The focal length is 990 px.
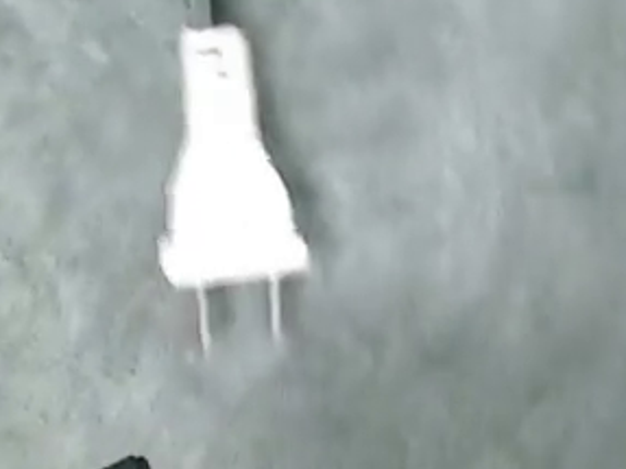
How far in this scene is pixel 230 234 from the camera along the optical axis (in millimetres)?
174

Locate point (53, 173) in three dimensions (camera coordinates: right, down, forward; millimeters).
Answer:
(-44, -11, 167)

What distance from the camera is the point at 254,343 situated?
7.30 inches

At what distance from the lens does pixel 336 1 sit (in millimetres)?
174

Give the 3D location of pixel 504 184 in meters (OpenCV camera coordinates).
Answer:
(0.036, -0.009, 0.192)

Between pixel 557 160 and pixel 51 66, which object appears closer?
pixel 51 66

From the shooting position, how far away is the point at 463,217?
0.629 ft

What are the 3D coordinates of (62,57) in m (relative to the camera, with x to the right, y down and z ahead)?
(-0.041, -0.029, 0.163)

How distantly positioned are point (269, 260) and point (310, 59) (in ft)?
0.116

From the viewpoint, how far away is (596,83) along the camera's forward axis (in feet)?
0.631

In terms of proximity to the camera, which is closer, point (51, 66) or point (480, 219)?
point (51, 66)

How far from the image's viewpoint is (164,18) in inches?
6.54

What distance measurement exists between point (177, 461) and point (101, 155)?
0.201 feet

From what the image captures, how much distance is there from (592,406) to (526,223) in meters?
0.044

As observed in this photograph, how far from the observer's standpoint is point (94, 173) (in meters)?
0.169

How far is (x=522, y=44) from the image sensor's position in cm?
18.6

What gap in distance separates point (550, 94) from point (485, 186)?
20 millimetres

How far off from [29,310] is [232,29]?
6.0 cm

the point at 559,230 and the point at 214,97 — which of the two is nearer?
the point at 214,97

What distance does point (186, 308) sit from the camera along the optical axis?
18.0cm

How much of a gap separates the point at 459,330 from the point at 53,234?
0.266 ft
